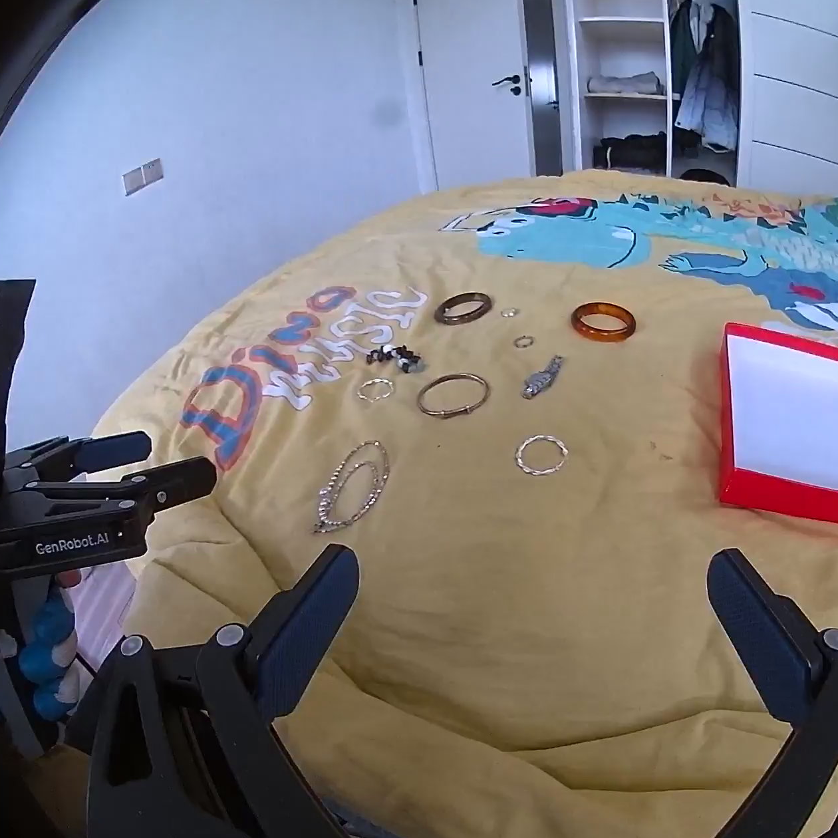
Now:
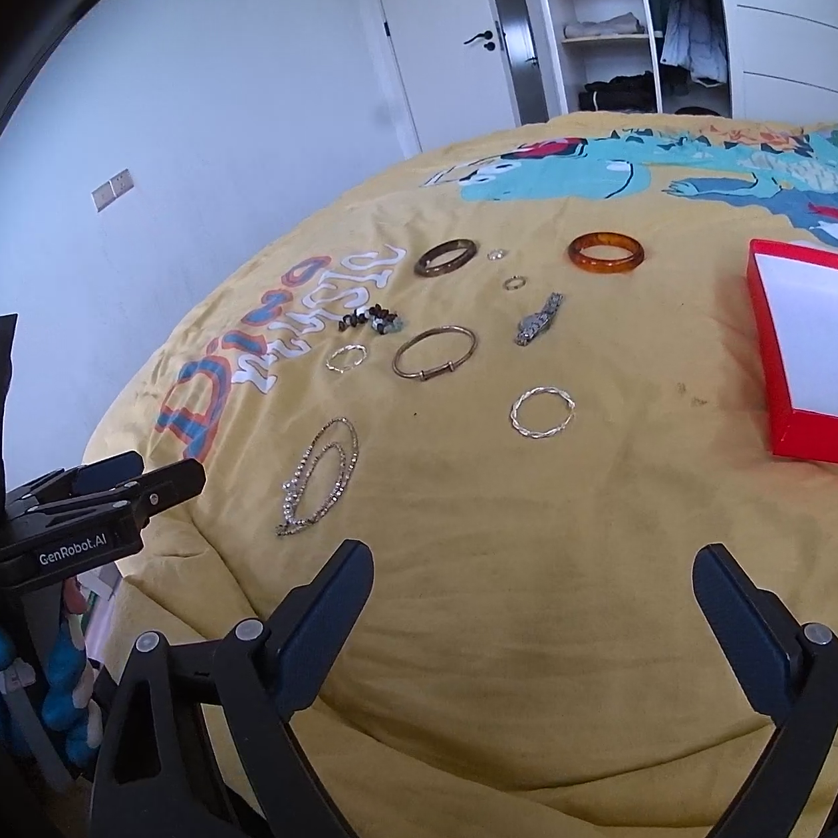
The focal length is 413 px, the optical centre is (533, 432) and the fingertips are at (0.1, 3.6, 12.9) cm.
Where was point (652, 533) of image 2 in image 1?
[620, 554]
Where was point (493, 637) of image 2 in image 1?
[492, 621]
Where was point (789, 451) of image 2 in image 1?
[731, 500]
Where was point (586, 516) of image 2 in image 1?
[571, 537]
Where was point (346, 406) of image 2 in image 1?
[377, 431]
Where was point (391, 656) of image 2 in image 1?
[411, 631]
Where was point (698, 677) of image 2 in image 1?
[648, 666]
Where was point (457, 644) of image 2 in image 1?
[465, 624]
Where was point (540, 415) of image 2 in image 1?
[540, 457]
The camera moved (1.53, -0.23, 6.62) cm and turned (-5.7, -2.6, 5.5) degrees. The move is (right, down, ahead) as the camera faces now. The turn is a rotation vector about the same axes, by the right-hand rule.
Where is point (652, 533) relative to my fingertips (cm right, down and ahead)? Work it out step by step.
In image 1: (620, 554)
Lens distortion: too large to triangulate
Depth ≈ 19.0 cm
Right of the camera ≈ 5.8 cm
Down from the camera ≈ 4.9 cm
From the fingertips = (right, down, depth) − fingertips = (5.8, 4.9, 19.0) − (0.1, 3.6, 12.9) = (5.7, 1.3, 6.1) cm
Between the fingers? no
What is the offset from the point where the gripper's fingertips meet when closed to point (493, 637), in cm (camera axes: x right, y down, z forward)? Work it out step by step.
In image 1: (492, 621)
Lens distortion: large, but it has little effect on this depth
Without the rotation = (492, 621) rotated by (5.7, 2.6, -5.5) degrees = (528, 575)
Shift in y = 575 − 637 = -62 px
Pixels from centre = 575 − 432 = 143 px
Depth = (focal length × move down − pixels from centre × move ahead) ÷ shift = (413 × (-0.23) − 143 × 6.62) ÷ (-62) = (-94.99 − 946.66) ÷ (-62) = -1041.65 ÷ (-62) = 16.8 cm
Right of the camera ≈ -1.8 cm
Down from the camera ≈ 9.2 cm
From the fingertips = (right, down, depth) − fingertips = (-1.8, 9.2, 16.8) − (0.1, 3.6, 12.9) = (-1.9, 5.6, 3.9) cm
Between the fingers? no
